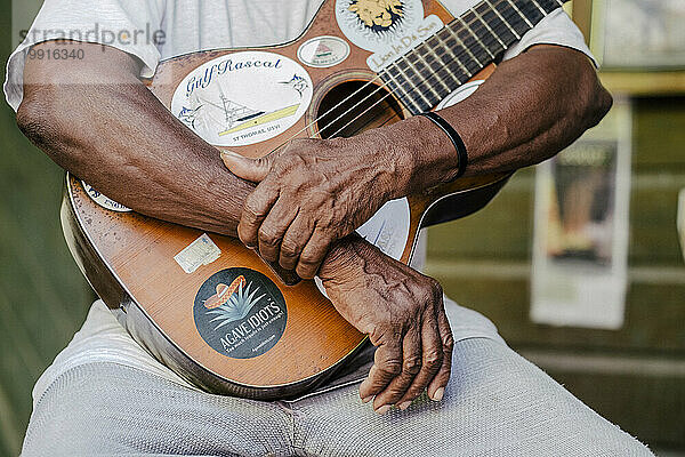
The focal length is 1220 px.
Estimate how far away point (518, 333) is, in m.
2.114
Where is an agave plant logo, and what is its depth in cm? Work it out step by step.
Pixel: (240, 312)
Opposite edges: (198, 290), (281, 335)
Span in the image = sqrt((281 - 198)**2 + (335 - 290)**2) = 94 px
Actual span ~ 8.2 cm
Depth = focal length * actual span / span in the image = 1220 * 8.2 / 94 = 106.4 cm
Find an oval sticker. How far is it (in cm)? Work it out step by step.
Pixel: (243, 97)
Opposite edges: (171, 110), (311, 86)
Span in the image = sqrt((311 - 171)**2 + (110 - 86)**2) = 142 px
Actual span ~ 13.0 cm
Depth = focal length * actual span / span in the image = 1220 * 13.0 / 142 = 111.7 cm
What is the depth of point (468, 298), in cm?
213.0
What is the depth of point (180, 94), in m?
1.110
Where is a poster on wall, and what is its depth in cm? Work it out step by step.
Pixel: (583, 230)
Opposite edges: (570, 326), (618, 104)
Span in the image = sqrt((618 - 570)**2 + (326 - 104)**2) = 227 px
Actual span ~ 38.4 cm
Depth = focal length * actual span / span in the image = 1220 * 38.4 / 227 = 206.4 cm
